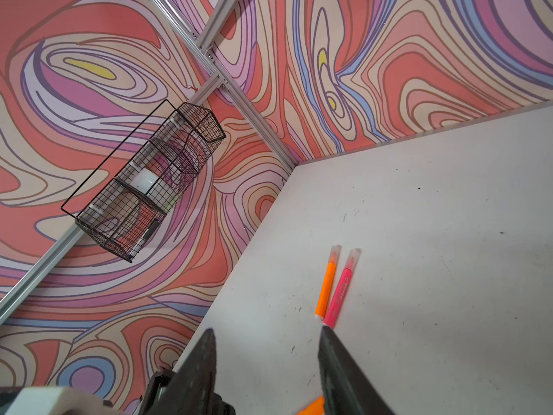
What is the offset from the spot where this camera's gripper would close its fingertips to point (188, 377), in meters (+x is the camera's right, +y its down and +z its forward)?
(-0.022, -0.003, -0.027)

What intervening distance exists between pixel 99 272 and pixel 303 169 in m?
0.635

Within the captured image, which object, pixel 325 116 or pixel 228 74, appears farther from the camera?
pixel 228 74

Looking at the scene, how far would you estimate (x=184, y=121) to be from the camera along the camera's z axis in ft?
2.102

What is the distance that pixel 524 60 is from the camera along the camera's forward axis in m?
0.382

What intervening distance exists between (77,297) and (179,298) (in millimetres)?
234

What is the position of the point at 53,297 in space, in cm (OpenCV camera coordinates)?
(-50.4, 18.8, 49.7)

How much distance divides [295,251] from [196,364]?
48.8 cm

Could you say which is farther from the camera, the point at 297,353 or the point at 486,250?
the point at 297,353

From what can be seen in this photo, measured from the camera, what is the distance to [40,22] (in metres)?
0.484

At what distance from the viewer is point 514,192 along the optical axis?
1.090ft

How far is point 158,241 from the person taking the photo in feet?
2.066

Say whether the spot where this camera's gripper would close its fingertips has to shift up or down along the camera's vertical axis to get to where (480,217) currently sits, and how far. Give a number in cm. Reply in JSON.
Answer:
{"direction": "up", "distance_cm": 3.7}

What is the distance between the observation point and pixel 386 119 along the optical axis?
57.3 centimetres

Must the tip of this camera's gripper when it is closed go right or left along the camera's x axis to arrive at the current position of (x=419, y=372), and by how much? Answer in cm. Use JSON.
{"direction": "right", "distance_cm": 16.8}

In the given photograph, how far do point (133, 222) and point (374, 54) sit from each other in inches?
25.72

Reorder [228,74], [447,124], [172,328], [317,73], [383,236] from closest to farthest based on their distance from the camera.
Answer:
[383,236]
[447,124]
[317,73]
[172,328]
[228,74]

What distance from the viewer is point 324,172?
688 millimetres

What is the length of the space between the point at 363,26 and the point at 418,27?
96mm

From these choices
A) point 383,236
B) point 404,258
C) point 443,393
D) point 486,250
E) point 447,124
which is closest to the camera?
point 443,393

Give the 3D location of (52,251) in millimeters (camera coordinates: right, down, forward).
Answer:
(-484, 89, 476)

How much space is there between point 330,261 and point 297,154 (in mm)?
495

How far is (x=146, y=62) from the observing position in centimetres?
60.8

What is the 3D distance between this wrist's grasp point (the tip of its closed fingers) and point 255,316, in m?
0.443

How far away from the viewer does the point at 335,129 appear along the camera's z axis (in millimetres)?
676

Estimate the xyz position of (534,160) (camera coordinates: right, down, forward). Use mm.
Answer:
(359, -62, 343)

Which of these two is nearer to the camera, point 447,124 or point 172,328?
point 447,124
